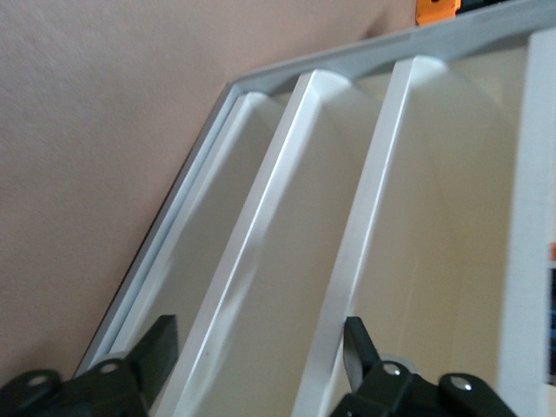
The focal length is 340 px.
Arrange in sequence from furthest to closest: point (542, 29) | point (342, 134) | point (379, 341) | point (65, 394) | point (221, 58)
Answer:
point (221, 58) > point (342, 134) > point (379, 341) > point (542, 29) > point (65, 394)

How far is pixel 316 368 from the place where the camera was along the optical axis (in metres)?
0.145

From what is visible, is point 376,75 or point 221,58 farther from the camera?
point 221,58

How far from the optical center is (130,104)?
222 millimetres

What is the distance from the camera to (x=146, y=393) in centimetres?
11.9

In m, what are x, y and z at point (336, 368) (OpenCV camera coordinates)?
(0.024, 0.068, 0.145)

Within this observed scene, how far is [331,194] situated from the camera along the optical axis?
0.243 m

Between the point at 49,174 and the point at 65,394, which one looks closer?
the point at 65,394

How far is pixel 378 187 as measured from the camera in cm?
17.1

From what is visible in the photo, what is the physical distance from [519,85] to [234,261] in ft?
0.612

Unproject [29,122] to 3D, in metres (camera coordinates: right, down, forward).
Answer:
(-0.135, -0.048, 0.178)

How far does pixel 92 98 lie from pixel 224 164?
0.311 ft

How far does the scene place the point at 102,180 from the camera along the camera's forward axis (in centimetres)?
21.0

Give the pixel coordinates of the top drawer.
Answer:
(382, 201)

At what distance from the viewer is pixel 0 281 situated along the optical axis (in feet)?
0.566

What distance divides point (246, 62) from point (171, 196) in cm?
14.5

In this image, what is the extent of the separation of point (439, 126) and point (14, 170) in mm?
256

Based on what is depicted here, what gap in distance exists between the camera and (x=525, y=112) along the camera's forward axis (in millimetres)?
148
